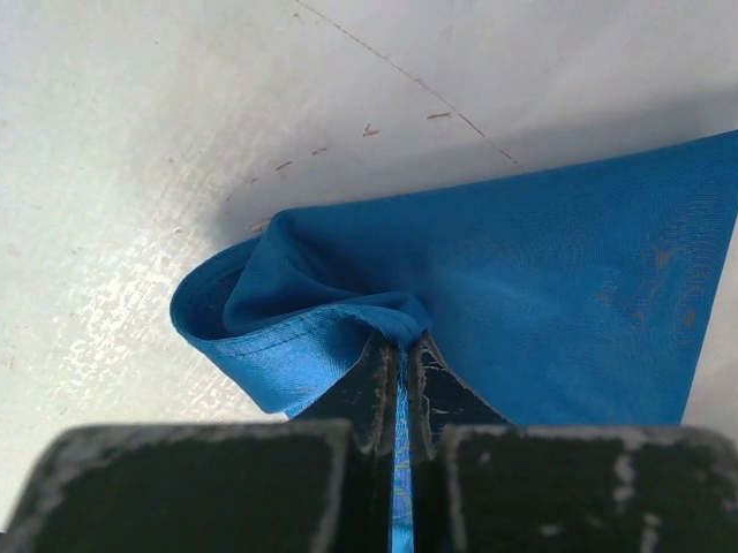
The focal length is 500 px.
1. What's the camera's distance to the spot at (89, 31)? Give it in cm.
12.3
2. Can you estimate how far the spot at (143, 100) is from the cloth at (521, 278)? Give it in cm.
12.0
3. Where along the depth axis is the cloth at (521, 278), counting from the camera? Give it in cm.
15.7
4. If I'm looking through this camera, how far away is the spot at (78, 55)? Give it in cm.
12.6
5. Can you estimate how far the spot at (604, 195) is from the spot at (700, 83)? Give it in cm.
3.9
6. How do the spot at (143, 100) and the spot at (364, 408) compare, which is closer to the camera?
spot at (364, 408)
7. Distance of the spot at (364, 424) from the lens? Give it in cm.
7.7
8. camera to the spot at (604, 195) distance pls
Give it in cm.
14.3
